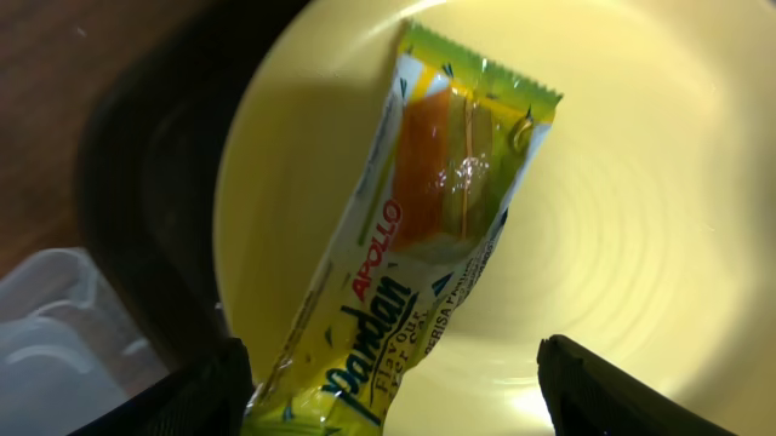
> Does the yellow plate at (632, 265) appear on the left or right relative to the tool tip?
Right.
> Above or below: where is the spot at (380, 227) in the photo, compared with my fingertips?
Above.
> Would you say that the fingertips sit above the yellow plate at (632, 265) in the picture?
No.
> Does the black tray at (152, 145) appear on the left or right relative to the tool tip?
Left.
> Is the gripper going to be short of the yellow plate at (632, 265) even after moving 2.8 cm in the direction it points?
Yes.
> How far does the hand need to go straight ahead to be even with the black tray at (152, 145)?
67 mm.
